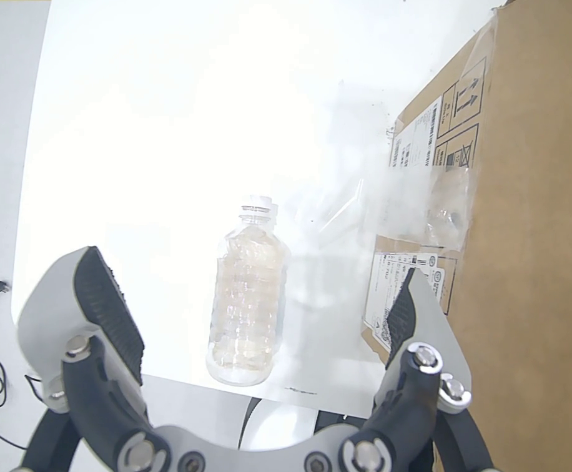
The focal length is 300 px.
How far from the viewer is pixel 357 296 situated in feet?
1.08

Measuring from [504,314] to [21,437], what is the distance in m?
1.46

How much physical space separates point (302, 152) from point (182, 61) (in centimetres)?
16.5

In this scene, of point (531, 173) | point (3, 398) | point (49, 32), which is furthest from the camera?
point (3, 398)

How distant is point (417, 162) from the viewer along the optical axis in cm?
26.1

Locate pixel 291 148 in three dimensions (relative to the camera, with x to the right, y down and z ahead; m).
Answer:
(0.006, -0.093, 0.326)

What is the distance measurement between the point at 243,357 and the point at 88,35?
38.6 cm

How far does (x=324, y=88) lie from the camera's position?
1.071 feet

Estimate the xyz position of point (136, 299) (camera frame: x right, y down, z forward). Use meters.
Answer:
(-0.171, 0.072, 0.322)

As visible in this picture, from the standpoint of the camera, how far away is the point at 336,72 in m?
0.33

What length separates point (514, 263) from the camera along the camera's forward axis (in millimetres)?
145

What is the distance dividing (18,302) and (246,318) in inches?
11.90

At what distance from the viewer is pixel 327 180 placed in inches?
12.90

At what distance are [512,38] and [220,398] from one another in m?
1.00

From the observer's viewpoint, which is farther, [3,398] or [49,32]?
[3,398]

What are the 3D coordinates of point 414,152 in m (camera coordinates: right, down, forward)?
(0.110, -0.071, 0.269)

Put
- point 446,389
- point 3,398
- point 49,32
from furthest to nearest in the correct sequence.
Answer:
point 3,398 > point 49,32 > point 446,389

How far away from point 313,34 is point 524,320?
324 mm

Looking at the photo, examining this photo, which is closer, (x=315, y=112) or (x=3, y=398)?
(x=315, y=112)

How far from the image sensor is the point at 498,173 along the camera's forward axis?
164 millimetres

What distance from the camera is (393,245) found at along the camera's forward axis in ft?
0.94

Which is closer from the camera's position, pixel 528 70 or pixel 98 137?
pixel 528 70

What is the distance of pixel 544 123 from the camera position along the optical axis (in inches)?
5.42
